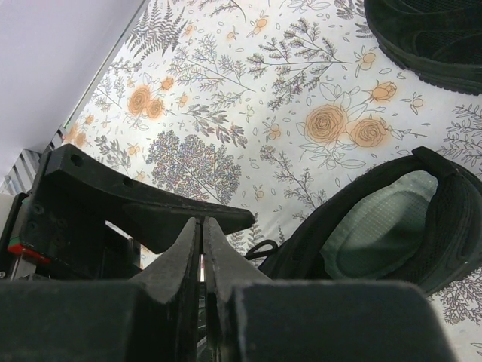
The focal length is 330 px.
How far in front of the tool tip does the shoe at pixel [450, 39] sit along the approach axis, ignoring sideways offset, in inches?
Something like 5.5 in.

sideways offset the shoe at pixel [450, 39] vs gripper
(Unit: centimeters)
17.3 cm right, roughly.

